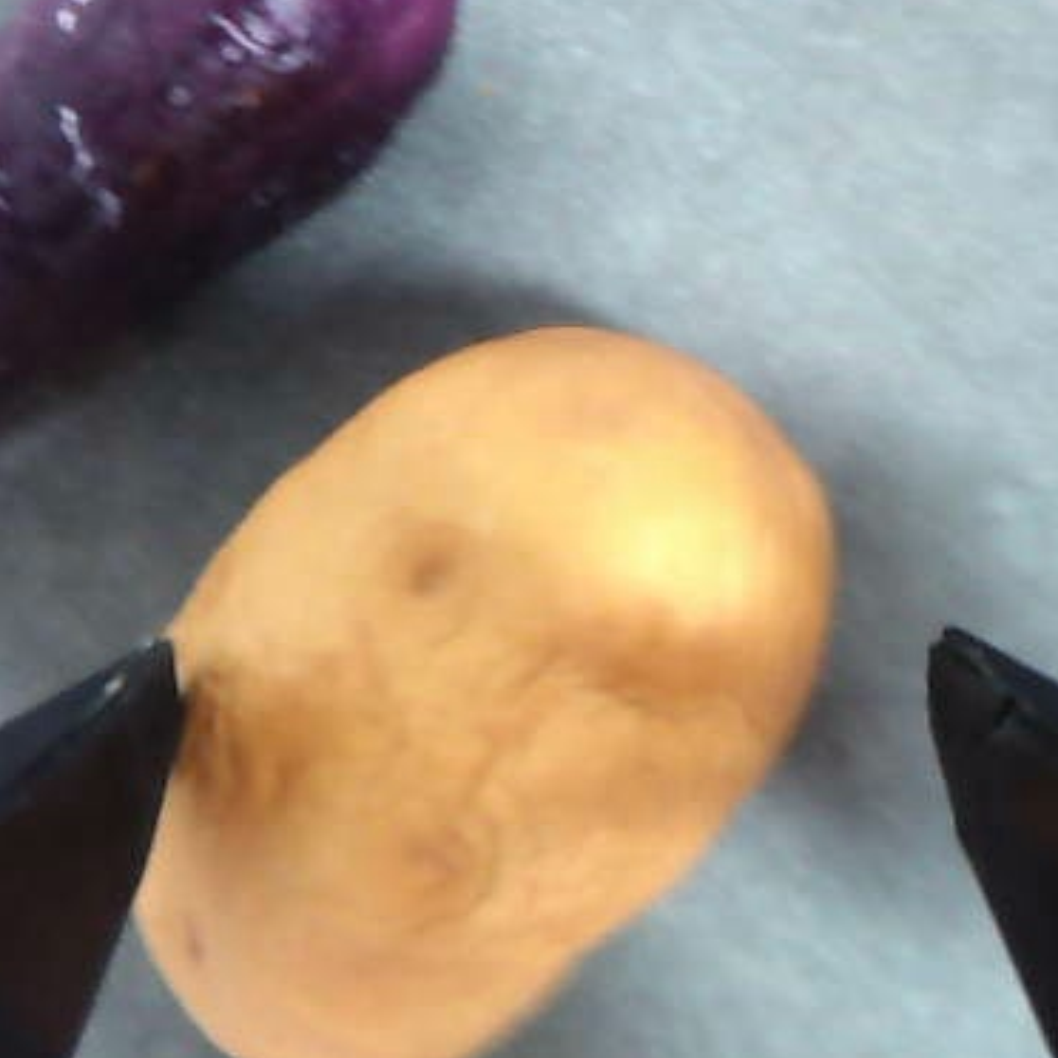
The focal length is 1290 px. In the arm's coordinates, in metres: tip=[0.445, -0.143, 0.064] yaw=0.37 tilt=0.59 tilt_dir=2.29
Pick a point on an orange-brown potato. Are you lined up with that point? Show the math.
Orange-brown potato: pixel (510, 669)
Going straight down, the gripper lands at: (558, 678)
Gap right in the image ≈ -0.004 m
Gap up in the image ≈ 0.001 m
Image right, in the arm's axes = (cos(yaw), sin(yaw)) = (cos(0.37), sin(0.37)) = (0.932, 0.362)
Image up, in the arm's axes = (-sin(yaw), cos(yaw)) = (-0.362, 0.932)
Move = gap right × image right + gap up × image up = -0.004 × (0.932, 0.362) + 0.001 × (-0.362, 0.932) = (-0.004, -0.001) m
Target = tip + move = (0.445, -0.143) + (-0.004, -0.001) = (0.441, -0.144) m
Distance to move = √((-0.004)² + (-0.001)²) = 0.004 m
Lined up (within 0.02 m)? 0.004 < 0.02, so yes
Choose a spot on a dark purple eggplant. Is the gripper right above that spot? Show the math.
Dark purple eggplant: pixel (27, 191)
Going straight down, the gripper lands at: (558, 678)
Gap right in the image ≈ -0.071 m
Gap up in the image ≈ 0.062 m
Image right, in the arm's axes = (cos(yaw), sin(yaw)) = (cos(0.37), sin(0.37)) = (0.932, 0.362)
Image up, in the arm's axes = (-sin(yaw), cos(yaw)) = (-0.362, 0.932)
Move = gap right × image right + gap up × image up = -0.071 × (0.932, 0.362) + 0.062 × (-0.362, 0.932) = (-0.089, 0.032) m
Target = tip + move = (0.445, -0.143) + (-0.089, 0.032) = (0.356, -0.111) m
Distance to move = √((-0.089)² + 0.032²) = 0.095 m
Lined up (within 0.02 m)? 0.095 ≥ 0.02, so no
